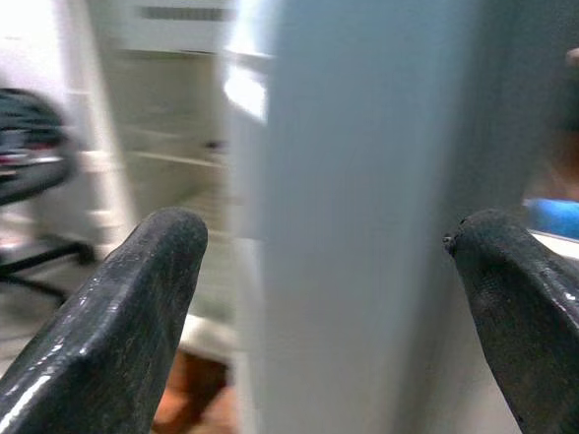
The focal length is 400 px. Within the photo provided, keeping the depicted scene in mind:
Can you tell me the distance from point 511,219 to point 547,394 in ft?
0.11

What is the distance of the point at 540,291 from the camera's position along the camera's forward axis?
6.6cm

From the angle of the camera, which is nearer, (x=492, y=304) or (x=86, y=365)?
(x=86, y=365)

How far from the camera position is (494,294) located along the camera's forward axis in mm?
81

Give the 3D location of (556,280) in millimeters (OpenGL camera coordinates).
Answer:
(44, -11, -64)

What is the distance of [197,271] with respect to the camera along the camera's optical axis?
3.82 inches

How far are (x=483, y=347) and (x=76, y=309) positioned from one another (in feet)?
0.27

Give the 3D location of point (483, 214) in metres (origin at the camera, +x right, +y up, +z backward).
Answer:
(0.042, 0.001, -0.085)

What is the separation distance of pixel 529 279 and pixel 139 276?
67 mm

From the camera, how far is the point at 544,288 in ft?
0.21

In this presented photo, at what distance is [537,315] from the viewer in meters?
0.07

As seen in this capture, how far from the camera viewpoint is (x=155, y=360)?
7.2 centimetres

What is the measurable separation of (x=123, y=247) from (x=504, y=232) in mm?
74

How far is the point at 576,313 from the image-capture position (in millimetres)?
60

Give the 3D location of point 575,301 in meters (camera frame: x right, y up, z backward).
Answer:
(0.044, -0.013, -0.061)

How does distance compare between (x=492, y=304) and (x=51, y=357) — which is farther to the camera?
(x=492, y=304)

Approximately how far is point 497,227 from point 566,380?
30 millimetres

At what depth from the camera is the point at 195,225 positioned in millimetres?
93

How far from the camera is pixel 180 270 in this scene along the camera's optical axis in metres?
0.08
